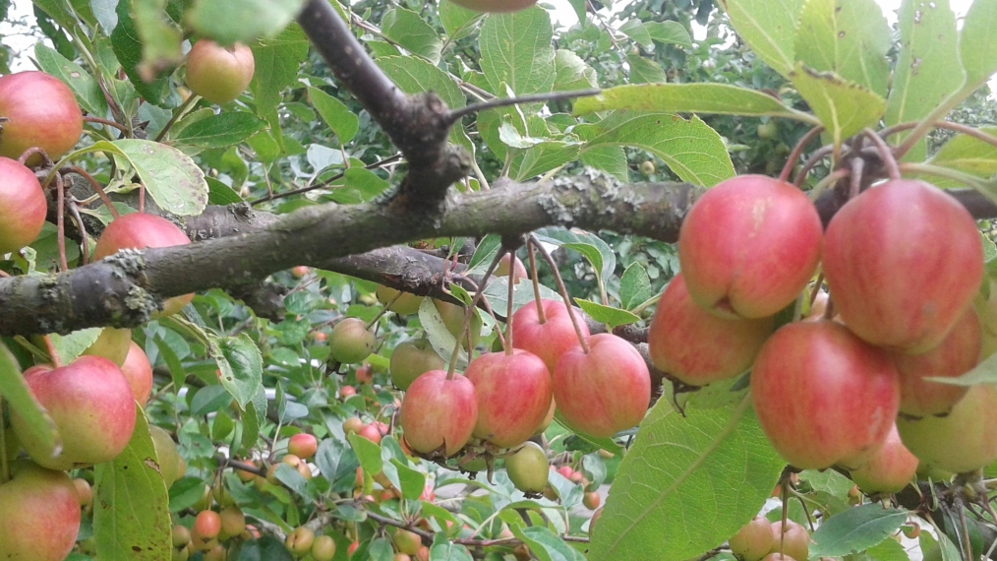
<question>Between the ripe crab apple at [903, 264] and the green leaf at [687, 99], what's the distance? A rough figure will do. Don't use digits.</question>
<answer>Sixty-four millimetres.</answer>
<question>Quick check: width of the ripe crab apple at [903, 264]? A rough figure will do. Don't use digits.</question>
<answer>Thirty-three millimetres.</answer>
<question>The ripe crab apple at [903, 264] — depth? A rough figure will do. Don't use digits.</question>
<answer>One hundred ninety-seven millimetres.</answer>
